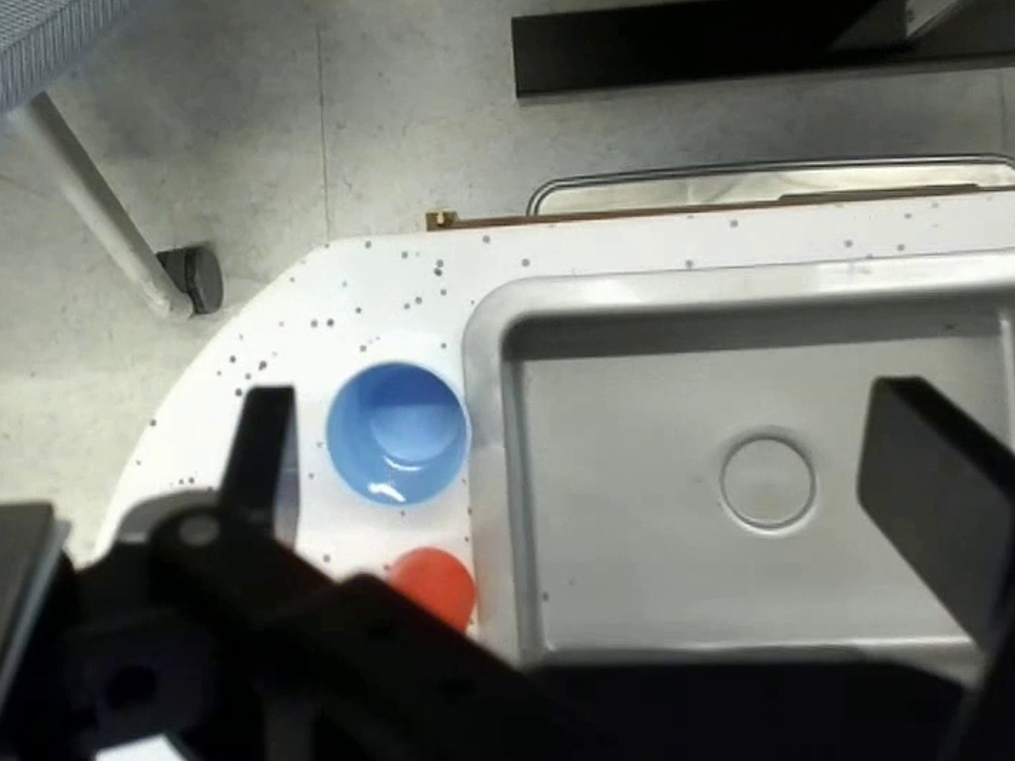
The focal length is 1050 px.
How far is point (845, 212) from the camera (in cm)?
39.0
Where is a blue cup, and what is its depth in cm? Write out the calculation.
Pixel: (396, 430)
Edge pixels: (398, 363), (398, 506)
Apparent span = 506 - 363 = 143 px
True span ≈ 5.2 cm
Depth = focal length · true span / apparent span = 1050 · 5.2 / 143 = 38.2 cm
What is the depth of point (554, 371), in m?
0.47
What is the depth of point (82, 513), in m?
1.01
